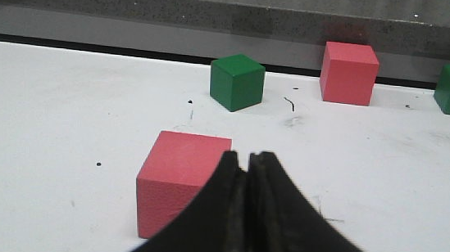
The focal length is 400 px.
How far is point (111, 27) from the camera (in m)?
0.58
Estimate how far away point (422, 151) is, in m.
0.44
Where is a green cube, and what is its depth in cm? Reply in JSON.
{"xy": [237, 82], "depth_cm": 46.4}
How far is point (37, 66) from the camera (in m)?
0.54
